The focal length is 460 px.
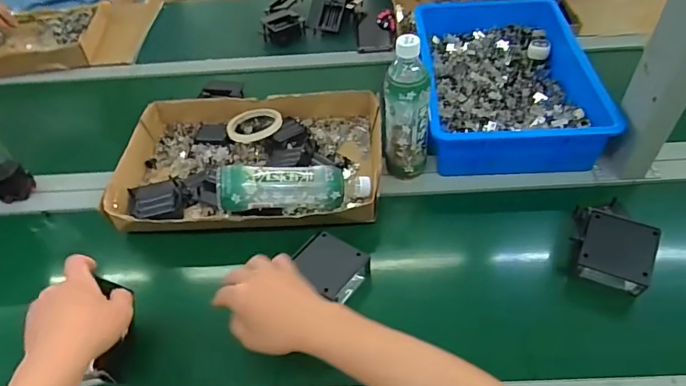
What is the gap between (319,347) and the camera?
453mm

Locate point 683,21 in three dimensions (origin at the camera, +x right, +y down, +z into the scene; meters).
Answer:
(0.408, -0.204, 0.555)

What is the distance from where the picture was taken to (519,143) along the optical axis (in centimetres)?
67.7

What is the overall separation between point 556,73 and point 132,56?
93.8 cm

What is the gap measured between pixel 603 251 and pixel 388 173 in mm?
329

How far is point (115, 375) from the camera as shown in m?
0.562

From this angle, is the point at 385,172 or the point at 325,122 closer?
the point at 385,172

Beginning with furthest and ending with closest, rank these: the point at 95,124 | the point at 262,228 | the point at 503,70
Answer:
the point at 95,124, the point at 503,70, the point at 262,228

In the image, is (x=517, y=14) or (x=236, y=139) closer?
(x=236, y=139)

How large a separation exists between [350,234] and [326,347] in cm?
27.4

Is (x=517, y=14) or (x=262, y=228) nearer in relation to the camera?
(x=262, y=228)

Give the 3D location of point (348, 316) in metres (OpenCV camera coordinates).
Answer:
(0.006, 0.124, 0.452)

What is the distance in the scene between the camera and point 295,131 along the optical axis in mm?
811

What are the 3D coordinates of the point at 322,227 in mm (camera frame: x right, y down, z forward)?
(-29, 52, 679)

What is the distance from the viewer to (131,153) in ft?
2.527

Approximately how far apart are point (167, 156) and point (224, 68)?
0.334 m

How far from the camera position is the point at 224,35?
5.016 ft

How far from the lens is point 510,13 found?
38.39 inches

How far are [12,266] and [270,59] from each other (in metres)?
0.773

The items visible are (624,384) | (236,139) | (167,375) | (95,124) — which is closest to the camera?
(624,384)

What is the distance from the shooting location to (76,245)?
0.881 metres

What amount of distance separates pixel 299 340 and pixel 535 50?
2.456 ft

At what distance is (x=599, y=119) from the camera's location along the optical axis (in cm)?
69.3
